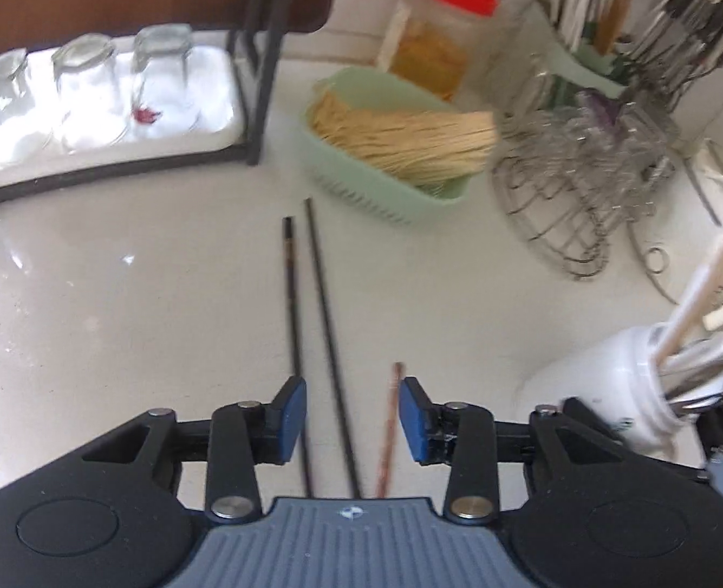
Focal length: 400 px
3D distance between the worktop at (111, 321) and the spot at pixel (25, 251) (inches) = 3.8
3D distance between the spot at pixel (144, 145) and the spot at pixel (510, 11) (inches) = 17.3
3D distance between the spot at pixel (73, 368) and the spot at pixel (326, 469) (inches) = 6.8
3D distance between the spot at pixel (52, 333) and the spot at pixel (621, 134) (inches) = 21.4
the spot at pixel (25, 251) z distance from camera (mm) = 220
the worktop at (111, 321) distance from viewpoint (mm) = 226
